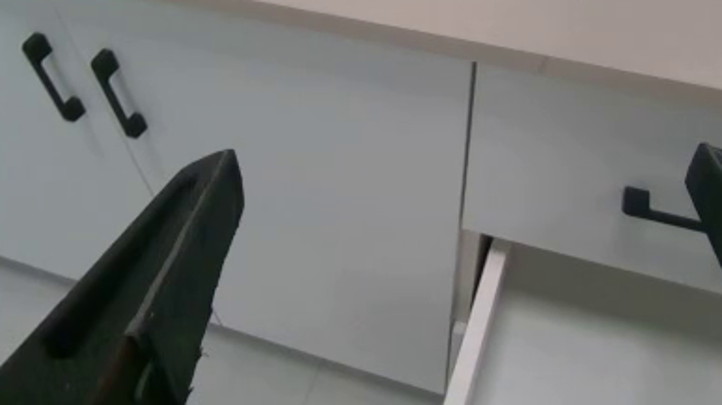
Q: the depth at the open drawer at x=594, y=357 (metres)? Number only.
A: 0.691
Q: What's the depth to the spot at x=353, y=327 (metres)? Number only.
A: 0.857
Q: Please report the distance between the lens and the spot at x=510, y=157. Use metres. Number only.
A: 0.500
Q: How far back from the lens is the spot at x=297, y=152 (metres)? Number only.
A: 0.592
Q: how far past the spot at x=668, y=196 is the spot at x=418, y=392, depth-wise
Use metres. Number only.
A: 0.576
